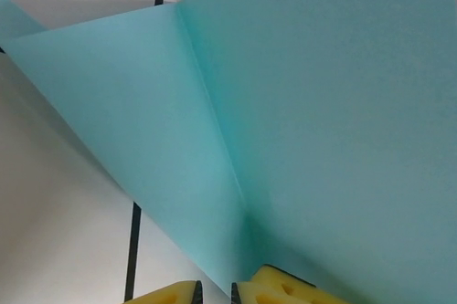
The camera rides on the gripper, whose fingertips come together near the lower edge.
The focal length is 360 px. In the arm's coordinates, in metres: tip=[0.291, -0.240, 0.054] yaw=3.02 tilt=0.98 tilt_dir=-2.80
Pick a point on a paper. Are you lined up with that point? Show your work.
Paper: pixel (223, 82)
Spot straight below the gripper: (109, 262)
Offset right in the picture ≈ 0.052 m
Offset up in the picture ≈ 0.064 m
Picture right, in the arm's axes = (cos(yaw), sin(yaw)) = (cos(3.02), sin(3.02)) = (-0.993, 0.121)
Picture up, in the arm's axes = (-sin(yaw), cos(yaw)) = (-0.121, -0.993)
Move = offset right · picture right + offset up · picture up = 0.052 · (-0.993, 0.121) + 0.064 · (-0.121, -0.993) = (-0.059, -0.057) m
Target = tip + move = (0.291, -0.240) + (-0.059, -0.057) = (0.232, -0.297) m
Distance to move = √((-0.059)² + (-0.057)²) = 0.082 m
Lined up (within 0.02 m)? 0.082 ≥ 0.02, so no
